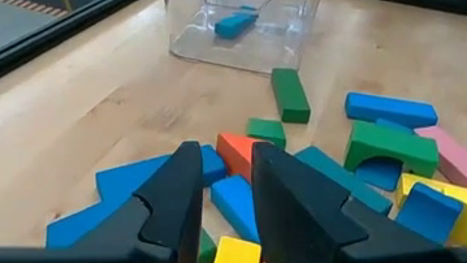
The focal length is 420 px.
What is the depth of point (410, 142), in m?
0.310
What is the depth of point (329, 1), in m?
0.647
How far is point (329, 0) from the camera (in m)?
0.647
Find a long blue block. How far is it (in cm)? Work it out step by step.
Location: (409, 113)
Edges: (345, 103), (437, 118)
Apparent span = √((437 − 345)² + (118 − 103)²) = 93 px
True span ≈ 7.8 cm
Depth = focal length × true span / apparent span = 420 × 7.8 / 93 = 35.2 cm
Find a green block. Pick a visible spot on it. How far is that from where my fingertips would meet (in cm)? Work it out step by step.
Where the fingertips would meet: pixel (222, 168), depth ≈ 11.0 cm
Green block: pixel (377, 141), depth ≈ 31.1 cm
Ahead = object depth − fingertip depth = 31.1 − 11.0 = 20.1 cm
Right of the fingertips ≈ 13.4 cm
Down from the fingertips ≈ 1.6 cm
Straight-line distance = √(ahead² + right² + down²) = √(20.1² + 13.4² + 1.6²) = 24.2 cm
